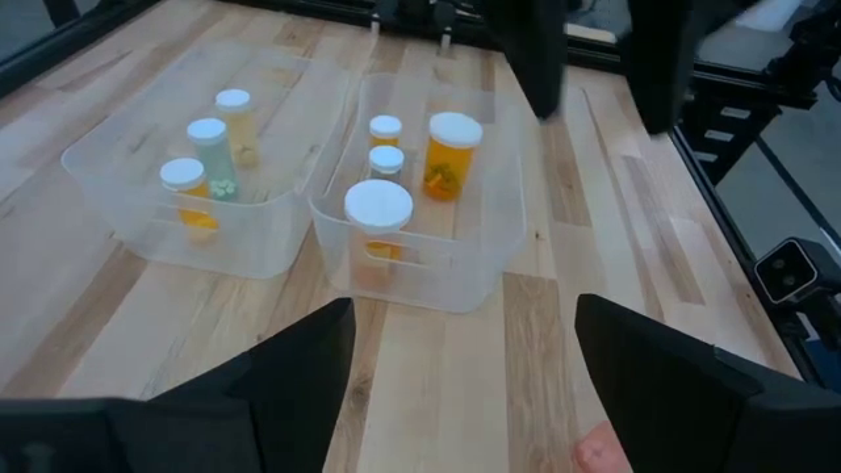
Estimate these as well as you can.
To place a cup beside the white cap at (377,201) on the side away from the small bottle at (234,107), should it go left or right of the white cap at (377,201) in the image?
Right
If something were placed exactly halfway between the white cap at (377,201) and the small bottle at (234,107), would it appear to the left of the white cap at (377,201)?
Yes
